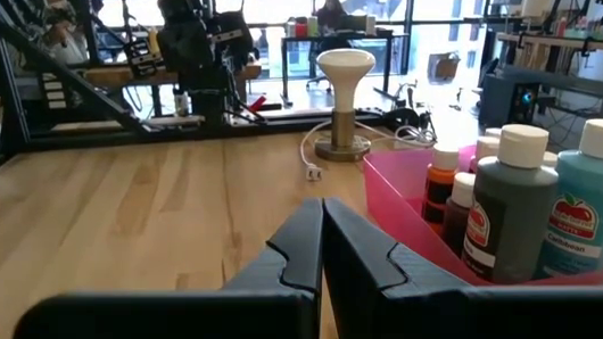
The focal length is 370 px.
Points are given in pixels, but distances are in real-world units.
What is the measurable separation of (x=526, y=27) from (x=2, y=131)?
4.198 metres

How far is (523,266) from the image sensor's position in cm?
25.8

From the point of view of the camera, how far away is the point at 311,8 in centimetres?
416.4

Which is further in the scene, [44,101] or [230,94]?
[44,101]

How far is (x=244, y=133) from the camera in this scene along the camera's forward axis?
752 mm

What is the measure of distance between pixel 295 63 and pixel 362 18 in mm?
953

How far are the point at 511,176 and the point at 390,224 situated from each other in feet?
0.586

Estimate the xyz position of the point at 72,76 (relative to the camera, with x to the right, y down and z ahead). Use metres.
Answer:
(-0.408, -0.165, 0.638)

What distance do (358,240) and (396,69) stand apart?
4.803 m

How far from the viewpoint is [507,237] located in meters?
0.251

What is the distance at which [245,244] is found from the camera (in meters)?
0.411

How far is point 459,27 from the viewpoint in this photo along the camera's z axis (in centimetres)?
442.8

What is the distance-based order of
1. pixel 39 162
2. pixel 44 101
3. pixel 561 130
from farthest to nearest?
pixel 561 130, pixel 44 101, pixel 39 162

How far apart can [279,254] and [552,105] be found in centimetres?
400.4

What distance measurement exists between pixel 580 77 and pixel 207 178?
11.388 feet

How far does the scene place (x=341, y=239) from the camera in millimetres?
86

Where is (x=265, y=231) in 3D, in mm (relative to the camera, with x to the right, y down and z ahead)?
(-42, 71, 432)

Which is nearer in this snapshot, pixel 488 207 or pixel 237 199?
pixel 488 207

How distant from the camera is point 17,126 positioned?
644mm

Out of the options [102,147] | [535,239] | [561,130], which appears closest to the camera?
[535,239]

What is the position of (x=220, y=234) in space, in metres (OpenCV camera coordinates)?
(-0.094, 0.075, 0.427)

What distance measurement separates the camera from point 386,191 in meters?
0.401

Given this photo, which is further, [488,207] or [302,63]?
[302,63]
